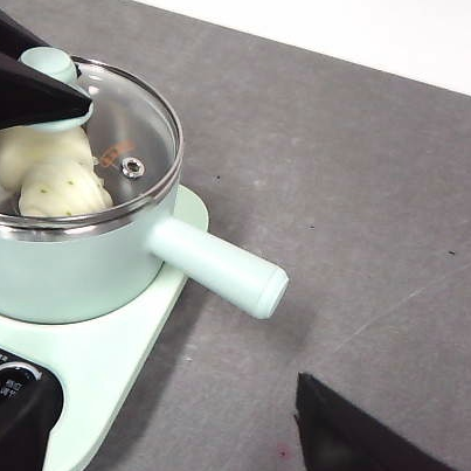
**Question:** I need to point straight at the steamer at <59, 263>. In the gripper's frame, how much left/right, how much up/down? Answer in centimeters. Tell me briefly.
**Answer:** The gripper should go 6.4 cm left and 3.0 cm down.

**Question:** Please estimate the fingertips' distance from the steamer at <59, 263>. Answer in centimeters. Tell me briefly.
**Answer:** roughly 18.0 cm

